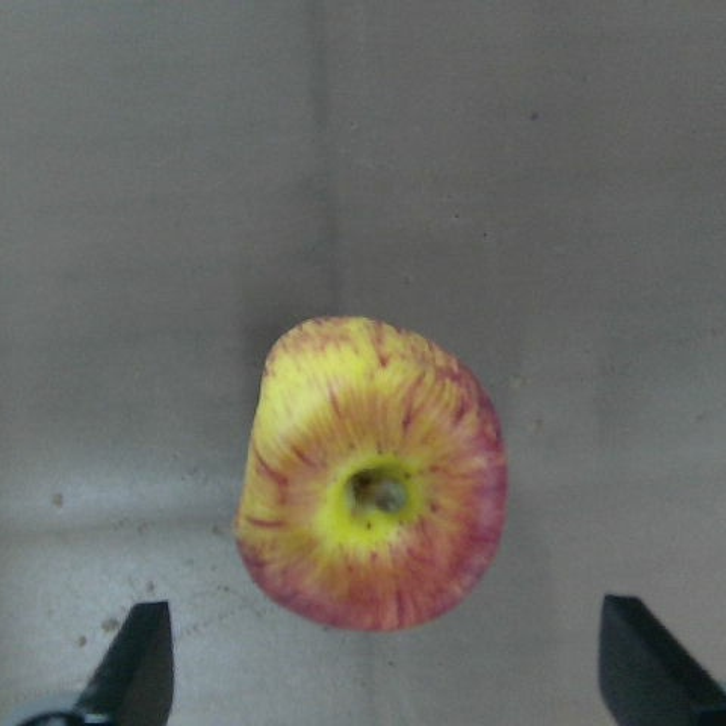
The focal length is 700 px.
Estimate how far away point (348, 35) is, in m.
0.204
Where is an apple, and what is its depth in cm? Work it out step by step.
Position in the image: (372, 513)
Opposite edges: (349, 627), (405, 332)
Span in the image = √((405 - 349)² + (627 - 332)²) = 300 px
True span ≈ 6.4 cm
Depth = focal length × true span / span in the image = 700 × 6.4 / 300 = 14.9 cm
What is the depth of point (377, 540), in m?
0.147
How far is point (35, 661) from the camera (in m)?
0.208
